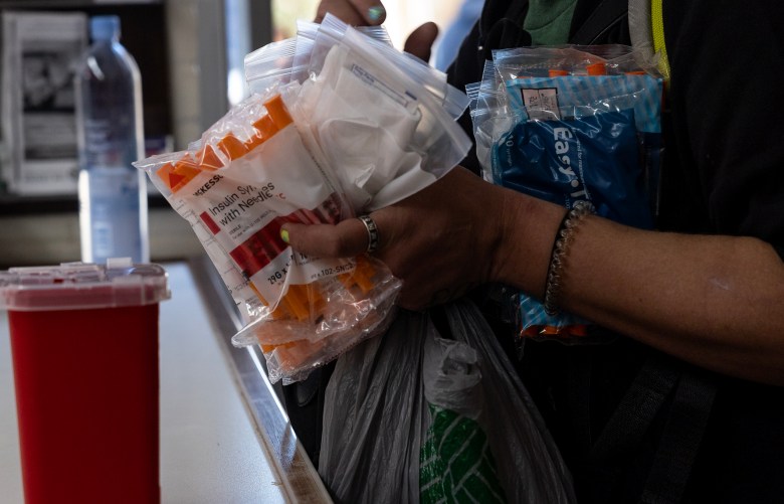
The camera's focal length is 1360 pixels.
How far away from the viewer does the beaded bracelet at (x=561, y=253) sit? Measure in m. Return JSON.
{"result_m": 0.782}

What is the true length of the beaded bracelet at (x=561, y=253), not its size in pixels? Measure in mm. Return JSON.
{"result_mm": 65}

